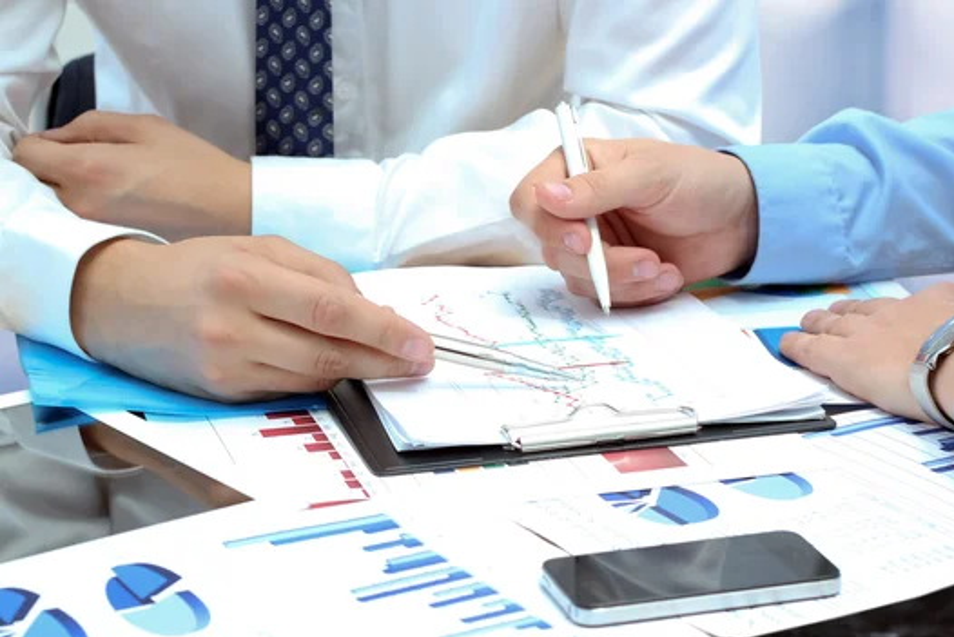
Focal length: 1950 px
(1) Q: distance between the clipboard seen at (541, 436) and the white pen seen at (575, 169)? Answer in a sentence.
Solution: They're about 21.2 cm apart.
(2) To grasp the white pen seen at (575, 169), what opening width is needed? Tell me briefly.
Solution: Somewhere near 1.1 cm.
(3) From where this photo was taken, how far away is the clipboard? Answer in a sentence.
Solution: The clipboard sits about 84.7 cm away.
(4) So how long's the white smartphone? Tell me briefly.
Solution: 10.7 cm or so.
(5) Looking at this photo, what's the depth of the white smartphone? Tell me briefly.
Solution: Looks like 72.5 cm.
